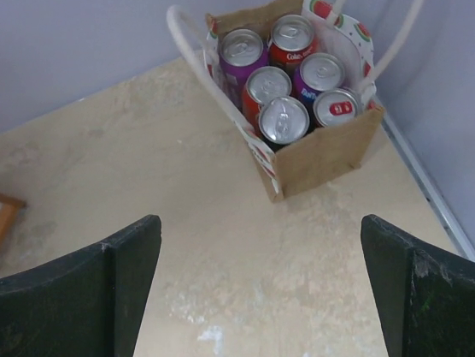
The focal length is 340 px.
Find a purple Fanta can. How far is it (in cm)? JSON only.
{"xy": [319, 74], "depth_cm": 40.2}
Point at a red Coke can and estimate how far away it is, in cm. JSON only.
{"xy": [293, 41], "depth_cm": 41.7}
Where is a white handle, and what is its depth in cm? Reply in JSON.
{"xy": [175, 14], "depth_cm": 26.7}
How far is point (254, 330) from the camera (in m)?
0.439
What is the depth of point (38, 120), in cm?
53.9
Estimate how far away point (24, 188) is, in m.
0.507
